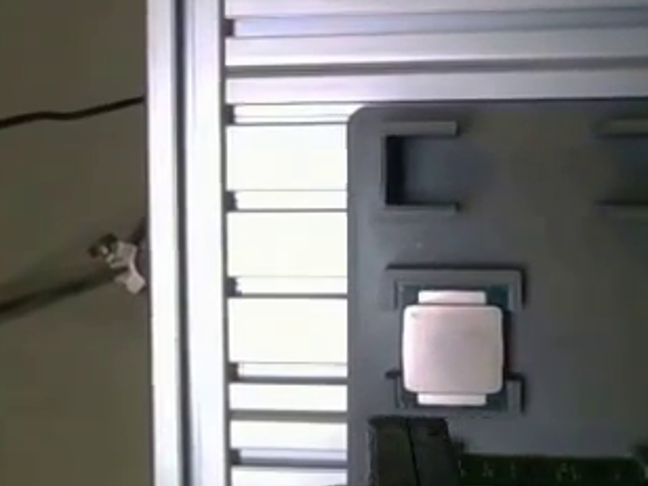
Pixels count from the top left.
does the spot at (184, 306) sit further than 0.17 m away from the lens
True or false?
True.
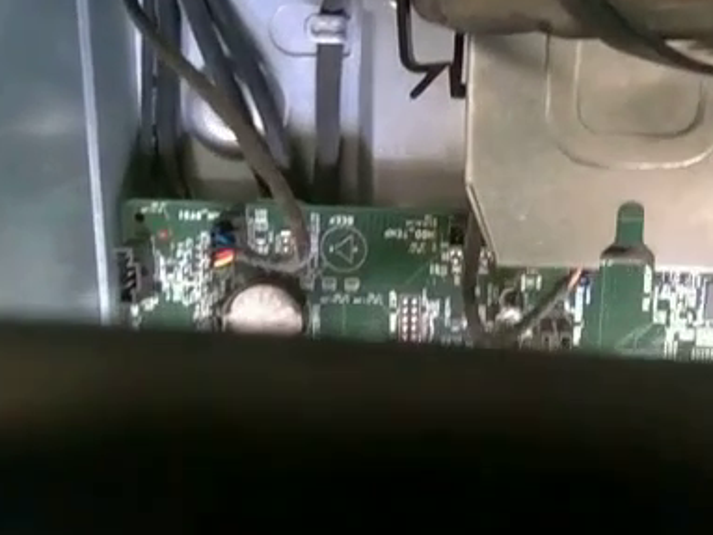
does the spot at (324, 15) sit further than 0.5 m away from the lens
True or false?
False.
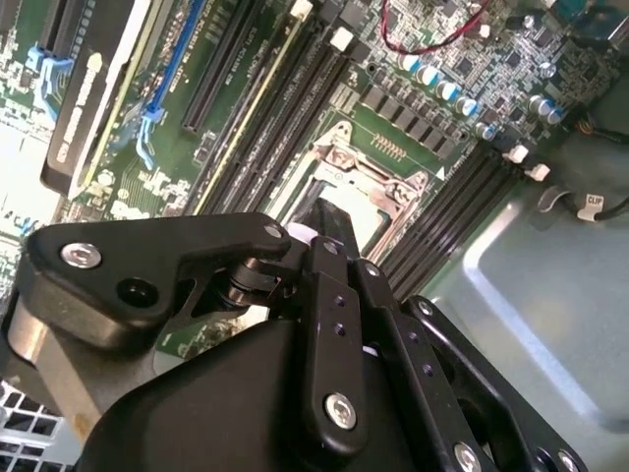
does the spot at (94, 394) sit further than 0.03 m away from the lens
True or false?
True.
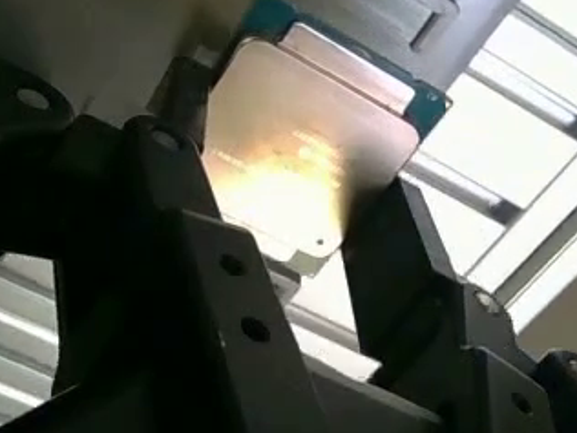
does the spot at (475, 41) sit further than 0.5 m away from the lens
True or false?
False.
